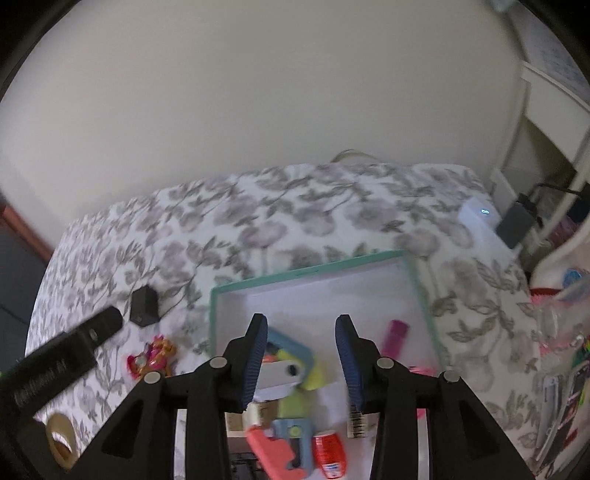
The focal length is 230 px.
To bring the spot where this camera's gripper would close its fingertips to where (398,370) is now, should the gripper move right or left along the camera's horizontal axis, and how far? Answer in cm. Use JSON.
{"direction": "right", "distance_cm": 3.4}

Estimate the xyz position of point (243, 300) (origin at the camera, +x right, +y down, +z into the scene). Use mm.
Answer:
(-68, 49, 268)

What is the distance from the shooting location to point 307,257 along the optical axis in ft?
0.950

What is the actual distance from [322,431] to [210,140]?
0.490m

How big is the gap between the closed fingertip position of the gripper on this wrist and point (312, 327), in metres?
0.118

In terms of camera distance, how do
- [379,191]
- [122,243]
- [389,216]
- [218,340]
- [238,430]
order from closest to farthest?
[238,430]
[218,340]
[389,216]
[379,191]
[122,243]

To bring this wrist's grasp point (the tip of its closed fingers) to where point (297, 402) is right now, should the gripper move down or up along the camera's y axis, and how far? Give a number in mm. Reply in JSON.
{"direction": "down", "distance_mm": 101}

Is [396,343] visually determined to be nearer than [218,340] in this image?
Yes

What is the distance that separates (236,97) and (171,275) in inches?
12.40

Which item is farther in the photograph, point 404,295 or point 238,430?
point 404,295

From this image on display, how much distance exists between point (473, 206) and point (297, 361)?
1.059 ft

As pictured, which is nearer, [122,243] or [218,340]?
[218,340]

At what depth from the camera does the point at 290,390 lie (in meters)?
0.175

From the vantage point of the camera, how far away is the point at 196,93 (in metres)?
0.290

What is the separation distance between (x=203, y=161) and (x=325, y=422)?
0.490 metres

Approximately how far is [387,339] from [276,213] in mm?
234

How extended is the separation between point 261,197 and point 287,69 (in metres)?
0.224

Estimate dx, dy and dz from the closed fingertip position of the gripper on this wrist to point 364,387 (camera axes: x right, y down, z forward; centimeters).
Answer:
(2.1, 0.6, -6.4)

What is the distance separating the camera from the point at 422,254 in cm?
26.7

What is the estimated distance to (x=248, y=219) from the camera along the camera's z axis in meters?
0.340

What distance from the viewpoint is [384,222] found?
301 millimetres

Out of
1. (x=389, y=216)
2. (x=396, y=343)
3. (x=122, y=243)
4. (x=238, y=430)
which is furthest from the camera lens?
(x=122, y=243)

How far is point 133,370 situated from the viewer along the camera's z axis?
204mm

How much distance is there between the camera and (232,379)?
7.0cm

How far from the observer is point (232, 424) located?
0.172 meters

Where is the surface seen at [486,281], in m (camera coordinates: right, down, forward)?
(0.255, 0.029, 0.230)

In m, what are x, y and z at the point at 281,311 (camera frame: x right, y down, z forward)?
(-0.020, 0.059, 0.255)
